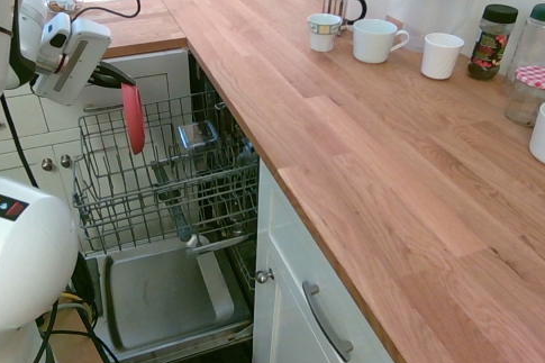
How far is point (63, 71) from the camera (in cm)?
89.4
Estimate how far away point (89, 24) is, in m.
0.86
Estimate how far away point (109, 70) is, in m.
0.95
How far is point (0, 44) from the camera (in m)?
0.64
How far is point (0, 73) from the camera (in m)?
0.69
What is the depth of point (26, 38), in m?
0.71
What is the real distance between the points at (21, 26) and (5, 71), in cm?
8.1
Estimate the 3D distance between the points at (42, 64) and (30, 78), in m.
0.12
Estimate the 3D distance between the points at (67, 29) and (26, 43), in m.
0.12
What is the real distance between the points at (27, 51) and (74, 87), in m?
0.23
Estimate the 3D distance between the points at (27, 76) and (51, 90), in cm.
20.7
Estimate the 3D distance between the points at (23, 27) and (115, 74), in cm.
26.0
